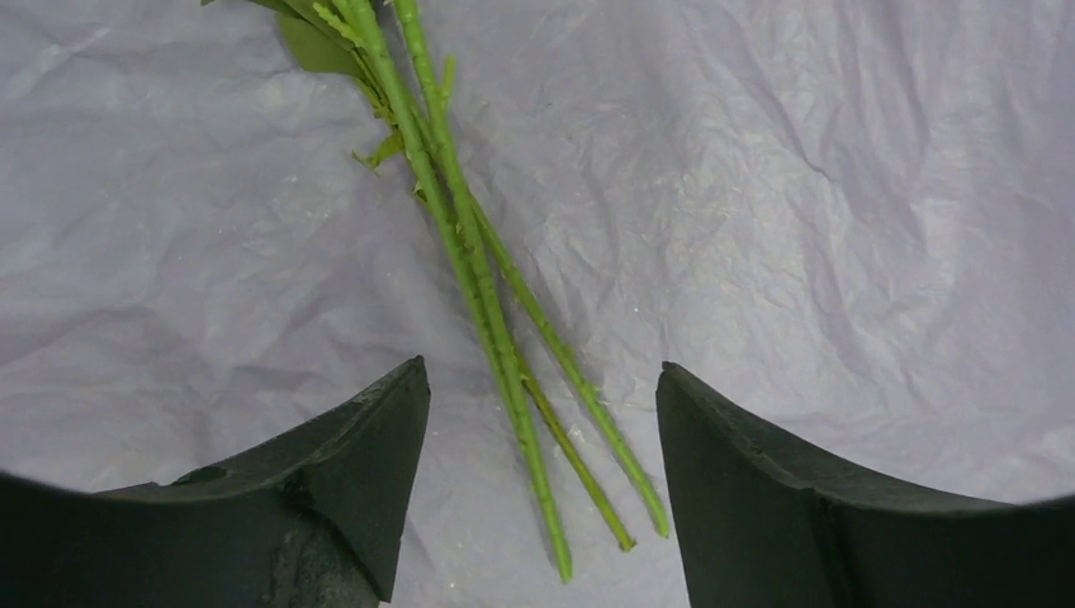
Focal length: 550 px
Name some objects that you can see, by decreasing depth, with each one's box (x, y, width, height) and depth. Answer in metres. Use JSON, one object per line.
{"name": "green flower stem", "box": [516, 346, 119, 206], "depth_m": 0.210}
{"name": "white plastic sheet", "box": [0, 0, 1075, 608], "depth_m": 0.200}
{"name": "green flower stem", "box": [336, 0, 236, 581], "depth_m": 0.153}

